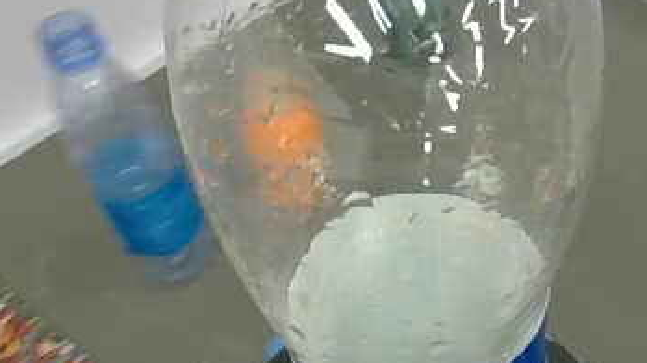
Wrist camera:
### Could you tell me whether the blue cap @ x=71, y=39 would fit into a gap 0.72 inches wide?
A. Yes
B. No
B

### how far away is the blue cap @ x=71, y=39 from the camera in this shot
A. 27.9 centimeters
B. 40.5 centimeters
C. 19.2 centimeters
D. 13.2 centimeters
B

